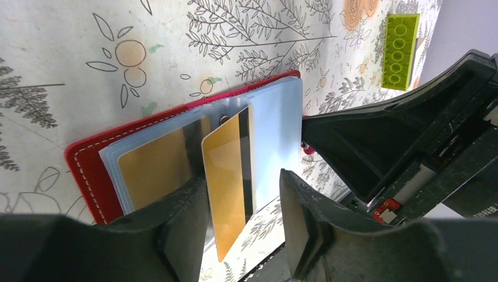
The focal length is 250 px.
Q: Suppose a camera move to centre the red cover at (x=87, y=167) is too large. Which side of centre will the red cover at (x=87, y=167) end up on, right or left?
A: right
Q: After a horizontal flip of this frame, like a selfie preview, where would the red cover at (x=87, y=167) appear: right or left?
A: right
